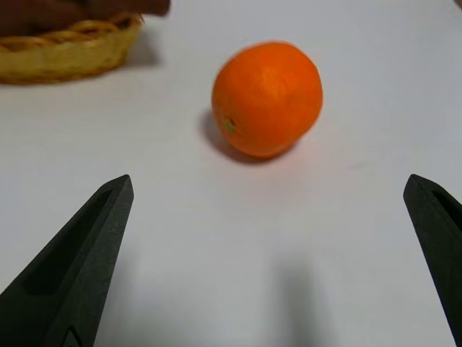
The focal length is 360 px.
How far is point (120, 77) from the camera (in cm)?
32.9
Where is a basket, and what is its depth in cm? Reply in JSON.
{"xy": [77, 53], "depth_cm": 29.2}
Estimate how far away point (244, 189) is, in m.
0.249
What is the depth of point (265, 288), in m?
0.202
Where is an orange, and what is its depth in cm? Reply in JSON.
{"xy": [266, 97], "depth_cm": 21.8}
